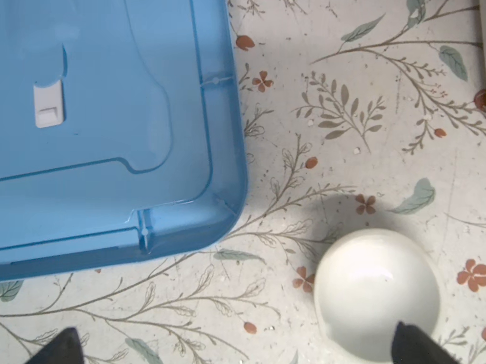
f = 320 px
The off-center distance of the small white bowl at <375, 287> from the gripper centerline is 0.079m to the right.
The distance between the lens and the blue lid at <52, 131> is 0.207m.
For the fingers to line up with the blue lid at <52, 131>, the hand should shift 0.118m to the left.
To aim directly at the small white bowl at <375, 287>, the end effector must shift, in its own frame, down.
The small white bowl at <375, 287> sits 0.179m from the camera.
